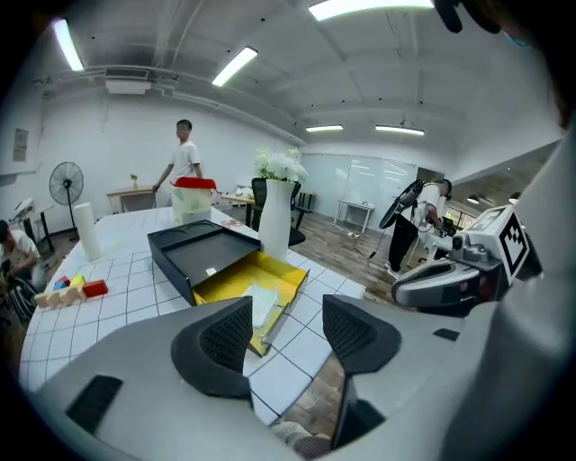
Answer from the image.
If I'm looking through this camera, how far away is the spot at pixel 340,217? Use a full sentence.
The spot at pixel 340,217 has a depth from the camera of 4.46 metres.
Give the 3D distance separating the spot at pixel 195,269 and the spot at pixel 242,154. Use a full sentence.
The distance from the spot at pixel 195,269 to the spot at pixel 242,154 is 4.42 metres.
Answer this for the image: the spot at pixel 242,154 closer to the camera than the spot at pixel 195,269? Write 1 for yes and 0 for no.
0
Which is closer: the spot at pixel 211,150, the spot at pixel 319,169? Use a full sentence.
When the spot at pixel 211,150 and the spot at pixel 319,169 are compared by distance to the camera, the closer is the spot at pixel 211,150.
